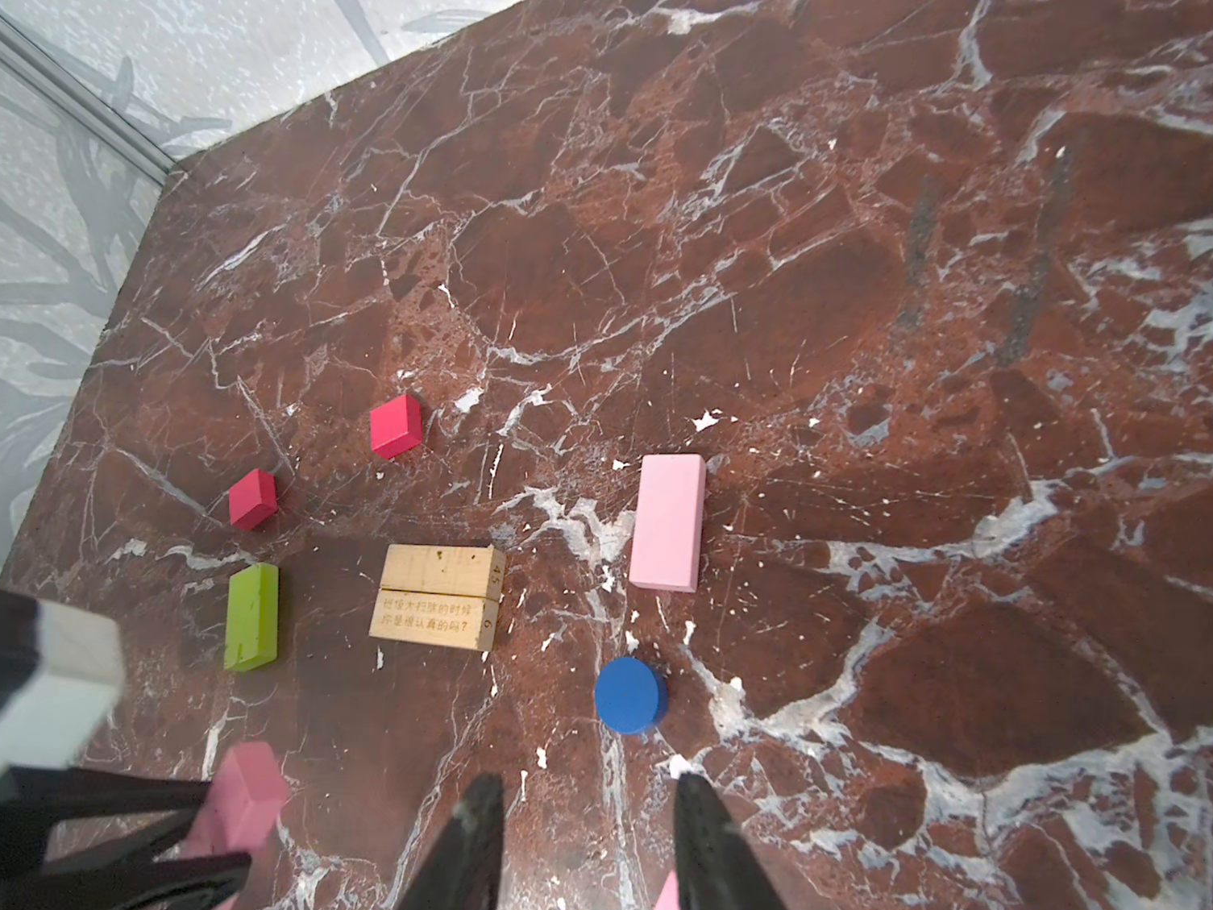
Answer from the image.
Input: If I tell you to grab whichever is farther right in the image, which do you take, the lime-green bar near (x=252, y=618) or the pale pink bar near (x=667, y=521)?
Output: the pale pink bar
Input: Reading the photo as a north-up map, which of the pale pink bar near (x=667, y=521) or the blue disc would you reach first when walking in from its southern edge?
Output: the blue disc
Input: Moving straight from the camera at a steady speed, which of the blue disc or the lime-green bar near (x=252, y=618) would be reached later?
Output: the lime-green bar
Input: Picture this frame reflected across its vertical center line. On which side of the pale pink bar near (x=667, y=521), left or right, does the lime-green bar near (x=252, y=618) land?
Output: right
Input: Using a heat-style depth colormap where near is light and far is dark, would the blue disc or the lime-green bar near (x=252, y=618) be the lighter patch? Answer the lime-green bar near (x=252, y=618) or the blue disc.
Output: the blue disc
